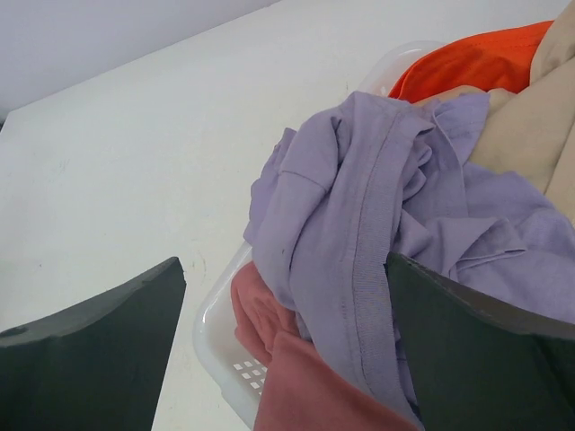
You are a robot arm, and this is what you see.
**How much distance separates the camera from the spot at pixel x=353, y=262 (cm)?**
18.3 cm

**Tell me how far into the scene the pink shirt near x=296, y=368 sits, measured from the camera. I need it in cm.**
22.8 cm

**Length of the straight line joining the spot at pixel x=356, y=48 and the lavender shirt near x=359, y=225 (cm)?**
46.0 cm

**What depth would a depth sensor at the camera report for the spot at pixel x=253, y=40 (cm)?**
64.8 cm

